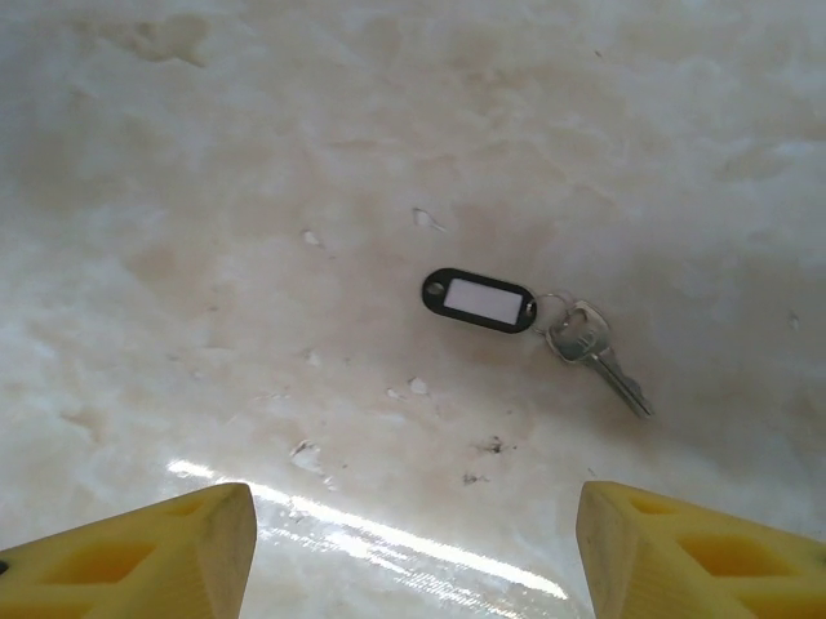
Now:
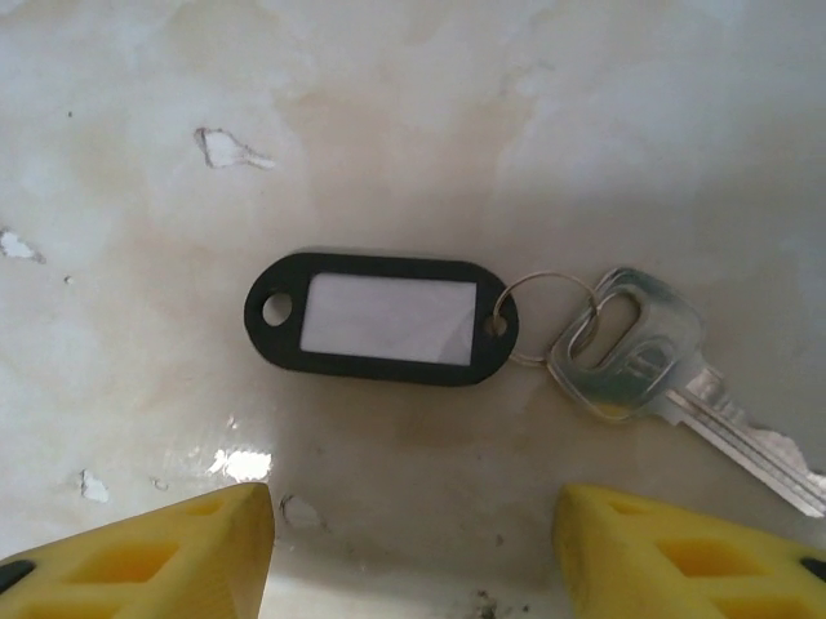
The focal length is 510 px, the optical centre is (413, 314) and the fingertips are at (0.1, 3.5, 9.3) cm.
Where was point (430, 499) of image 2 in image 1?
[481, 388]
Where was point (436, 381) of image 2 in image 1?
[499, 328]
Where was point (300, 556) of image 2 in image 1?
[411, 406]
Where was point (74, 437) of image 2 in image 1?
[312, 331]
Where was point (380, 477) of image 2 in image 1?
[461, 374]
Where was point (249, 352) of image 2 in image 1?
[416, 305]
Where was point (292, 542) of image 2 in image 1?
[409, 399]
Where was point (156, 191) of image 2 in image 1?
[387, 229]
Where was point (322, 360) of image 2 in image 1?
[452, 311]
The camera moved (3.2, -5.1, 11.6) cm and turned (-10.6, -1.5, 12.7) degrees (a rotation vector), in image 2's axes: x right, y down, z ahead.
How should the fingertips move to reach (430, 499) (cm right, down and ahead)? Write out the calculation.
Match in image 1: (481, 388)
Lens distortion: small
Without the rotation = (481, 388) rotated by (10.6, 1.5, -12.7) degrees = (498, 276)
Parallax in y = 276 - 499 = -223 px
Pixels from centre = 276 - 314 = -38 px
Depth = (focal length * move down - pixels from centre * move ahead) / parallax = (510 * (-5.1) - (-38) * 11.6) / (-223) = (-2601 - (-440.8)) / (-223) = -2160.2 / (-223) = 9.7 cm
Right of the camera = (x - centre x) * depth / focal length = (430 - 413) * 9.7 / 510 = 0.3 cm
Down from the camera = (y - centre y) * depth / focal length = (499 - 314) * 9.7 / 510 = 3.5 cm
Offset = (right, down, depth) - fingertips = (0.3, 3.5, 9.7) - (0.1, 3.5, 9.3) = (0.2, 0.0, 0.4) cm
Between the fingers? yes
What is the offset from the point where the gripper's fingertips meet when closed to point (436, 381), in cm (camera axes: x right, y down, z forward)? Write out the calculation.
Match in image 1: (499, 328)
Lens distortion: small
Without the rotation = (499, 328) rotated by (10.6, 1.5, -12.7) degrees = (505, 212)
Parallax in y = 212 - 381 = -169 px
Pixels from centre = 212 - 314 = -102 px
Depth = (focal length * move down - pixels from centre * move ahead) / parallax = (510 * (-5.1) - (-102) * 11.6) / (-169) = (-2601 - (-1183.2)) / (-169) = -1417.8 / (-169) = 8.4 cm
Right of the camera = (x - centre x) * depth / focal length = (436 - 413) * 8.4 / 510 = 0.4 cm
Down from the camera = (y - centre y) * depth / focal length = (381 - 314) * 8.4 / 510 = 1.1 cm
Offset = (right, down, depth) - fingertips = (0.4, 1.1, 8.4) - (0.1, 3.5, 9.3) = (0.3, -2.4, -0.9) cm
Between the fingers? no
